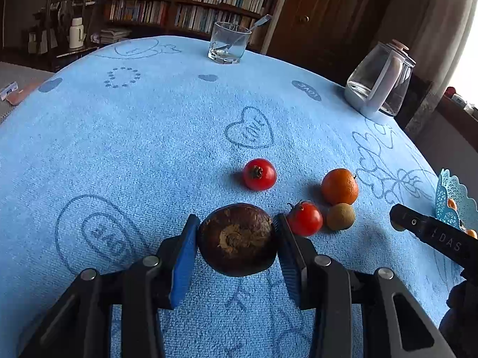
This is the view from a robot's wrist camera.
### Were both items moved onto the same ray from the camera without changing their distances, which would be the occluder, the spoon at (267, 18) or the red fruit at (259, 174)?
the red fruit

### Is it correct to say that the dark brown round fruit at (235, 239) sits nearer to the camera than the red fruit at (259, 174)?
yes

